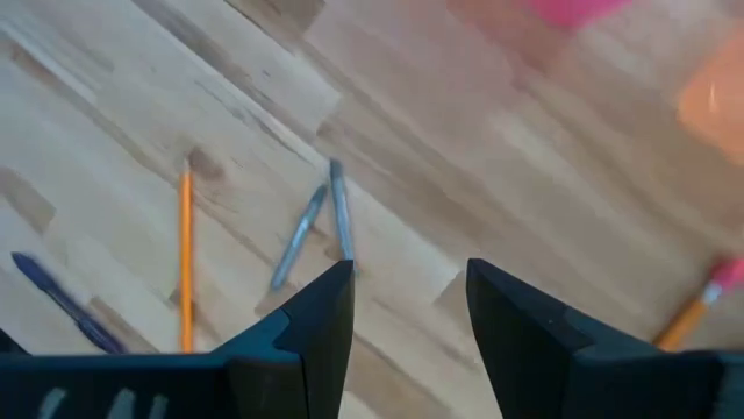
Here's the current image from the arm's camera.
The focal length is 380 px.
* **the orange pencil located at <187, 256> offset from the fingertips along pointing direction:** 17.4 centimeters
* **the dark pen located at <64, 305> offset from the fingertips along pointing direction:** 18.4 centimeters
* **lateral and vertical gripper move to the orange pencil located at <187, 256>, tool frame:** 16.4 centimeters left, then 8.5 centimeters down
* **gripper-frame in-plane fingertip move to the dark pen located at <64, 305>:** 28.8 centimeters left, then 13.9 centimeters down
